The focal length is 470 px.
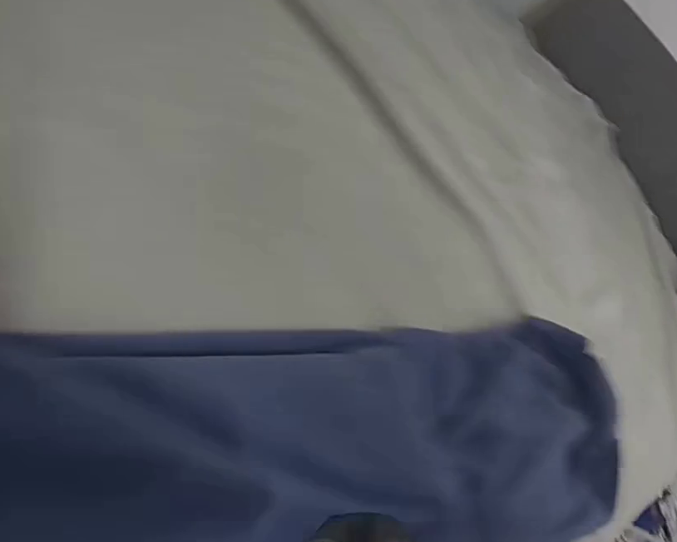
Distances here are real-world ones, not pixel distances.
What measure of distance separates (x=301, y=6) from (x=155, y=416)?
0.370 m

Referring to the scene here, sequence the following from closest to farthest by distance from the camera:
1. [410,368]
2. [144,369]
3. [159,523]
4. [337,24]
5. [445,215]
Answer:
1. [159,523]
2. [144,369]
3. [410,368]
4. [445,215]
5. [337,24]

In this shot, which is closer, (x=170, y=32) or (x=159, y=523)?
(x=159, y=523)

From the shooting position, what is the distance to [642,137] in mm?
927

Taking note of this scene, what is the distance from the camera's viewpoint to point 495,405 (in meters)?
0.270

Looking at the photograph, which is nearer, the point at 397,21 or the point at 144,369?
the point at 144,369

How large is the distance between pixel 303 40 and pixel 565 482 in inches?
15.03

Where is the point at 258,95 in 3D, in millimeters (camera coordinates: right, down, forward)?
(-52, -113, 289)

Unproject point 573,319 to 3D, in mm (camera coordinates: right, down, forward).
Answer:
(245, 47, 453)

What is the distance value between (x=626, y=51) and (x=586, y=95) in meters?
0.164

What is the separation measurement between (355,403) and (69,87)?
210 mm

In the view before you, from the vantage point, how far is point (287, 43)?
13.40 inches

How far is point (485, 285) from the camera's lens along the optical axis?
364 millimetres

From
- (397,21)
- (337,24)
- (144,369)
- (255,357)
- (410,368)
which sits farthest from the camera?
(397,21)

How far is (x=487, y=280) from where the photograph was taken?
370 millimetres

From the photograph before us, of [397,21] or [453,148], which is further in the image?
[397,21]

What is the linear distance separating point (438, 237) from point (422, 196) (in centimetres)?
3.5

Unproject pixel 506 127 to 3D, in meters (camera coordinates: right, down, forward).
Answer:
(0.215, -0.189, 0.575)

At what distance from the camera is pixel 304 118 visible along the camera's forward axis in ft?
1.015

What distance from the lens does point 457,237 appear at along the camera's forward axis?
1.202 ft

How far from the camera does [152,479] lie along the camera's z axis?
142mm

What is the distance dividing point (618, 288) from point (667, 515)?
1.604 m

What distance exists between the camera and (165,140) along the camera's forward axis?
0.227 meters
